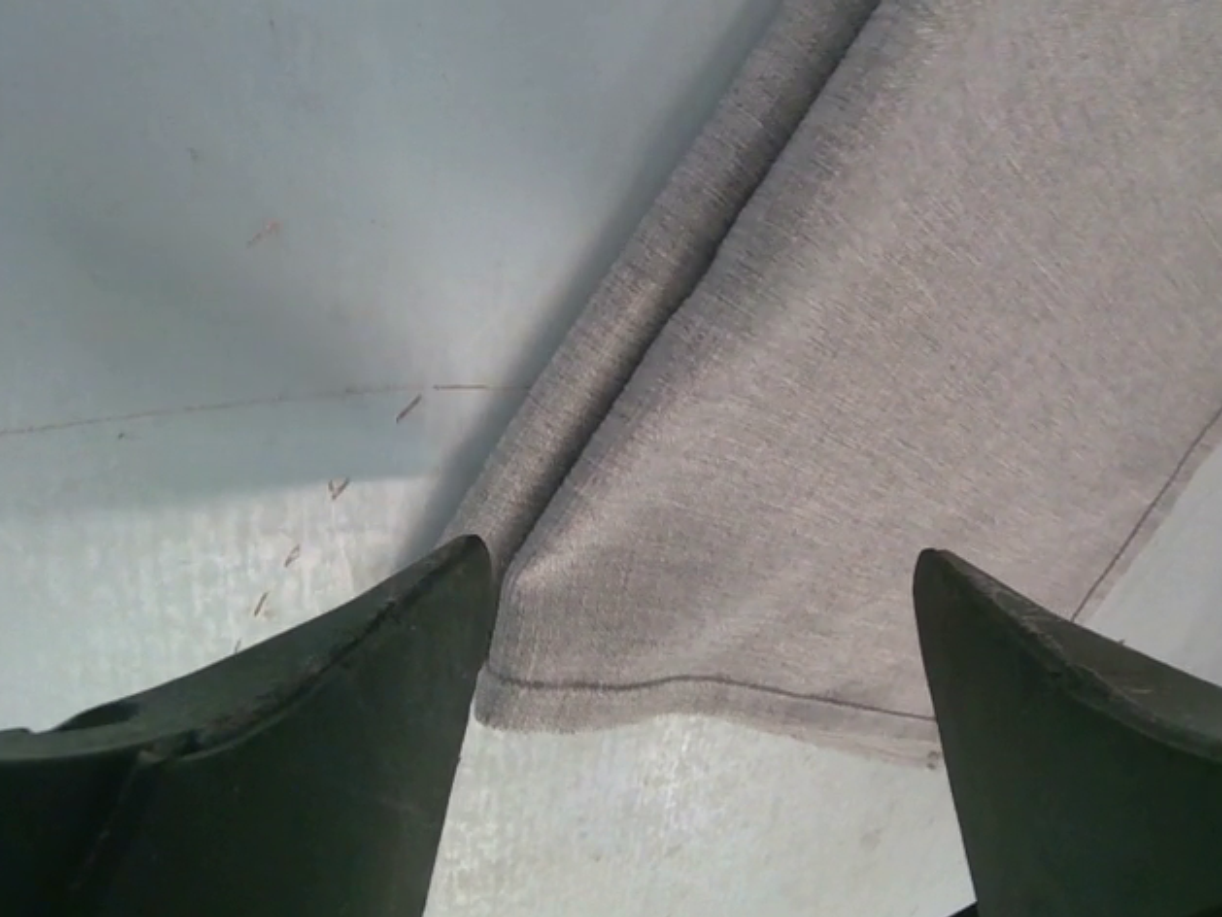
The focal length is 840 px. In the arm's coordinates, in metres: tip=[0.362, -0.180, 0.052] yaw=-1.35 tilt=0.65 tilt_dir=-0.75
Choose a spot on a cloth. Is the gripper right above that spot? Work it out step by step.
Cloth: at (935, 354)
Spot straight below the gripper: (600, 472)
Offset right in the picture ≈ 0.097 m
Offset up in the picture ≈ 0.006 m
Picture right, in the arm's axes = (cos(yaw), sin(yaw)) = (cos(-1.35), sin(-1.35)) = (0.219, -0.976)
Picture up, in the arm's axes = (-sin(yaw), cos(yaw)) = (0.976, 0.219)
Move = offset right · picture right + offset up · picture up = 0.097 · (0.219, -0.976) + 0.006 · (0.976, 0.219) = (0.027, -0.093) m
New position = tip + move = (0.362, -0.180) + (0.027, -0.093) = (0.389, -0.273) m
Distance to move = √(0.027² + (-0.093)²) = 0.097 m
Lined up (within 0.02 m)? 0.097 ≥ 0.02, so no
